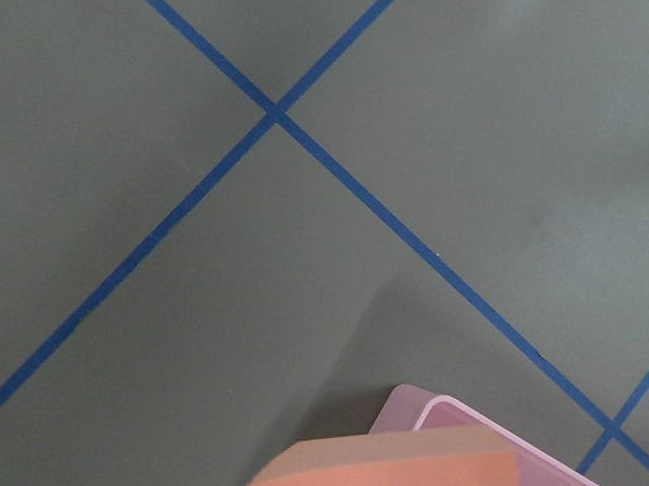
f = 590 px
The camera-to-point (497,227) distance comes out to 50.1 centimetres.
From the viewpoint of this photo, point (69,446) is 44.5 centimetres away.
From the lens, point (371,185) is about 48.6 centimetres away.
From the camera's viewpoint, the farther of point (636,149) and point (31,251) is point (636,149).
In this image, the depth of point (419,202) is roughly 49.1 centimetres.
